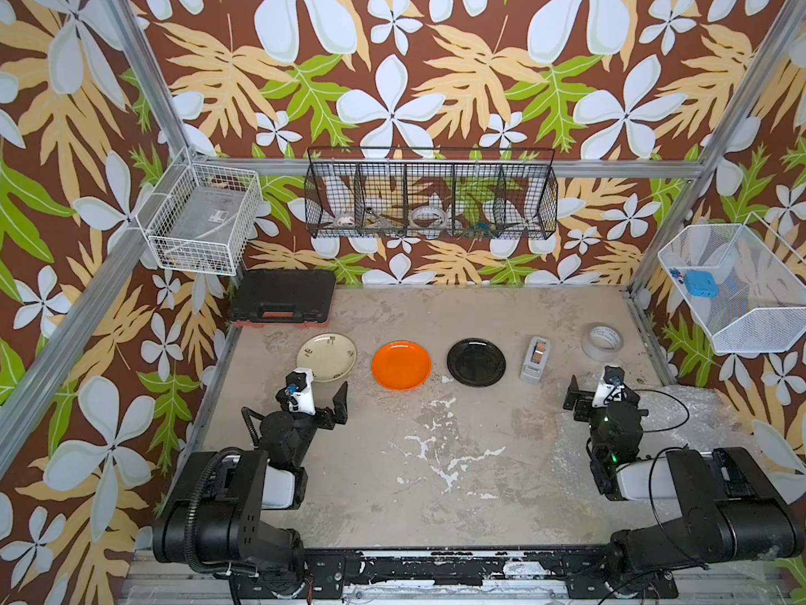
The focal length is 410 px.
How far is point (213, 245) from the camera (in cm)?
77.5
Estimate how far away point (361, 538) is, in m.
0.80
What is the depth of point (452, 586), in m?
0.75
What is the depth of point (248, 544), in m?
0.46
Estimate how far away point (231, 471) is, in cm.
52.3
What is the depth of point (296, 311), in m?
1.09
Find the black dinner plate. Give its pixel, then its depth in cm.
(477, 355), 104.2 cm
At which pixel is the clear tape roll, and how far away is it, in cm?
(602, 344), 109.8 cm
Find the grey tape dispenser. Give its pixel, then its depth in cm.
(537, 355), 101.7 cm
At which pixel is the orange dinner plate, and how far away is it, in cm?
(394, 364), 106.5 cm
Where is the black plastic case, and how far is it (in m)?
(299, 290), 1.202 m
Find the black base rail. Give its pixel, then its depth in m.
(355, 574), 0.765 m
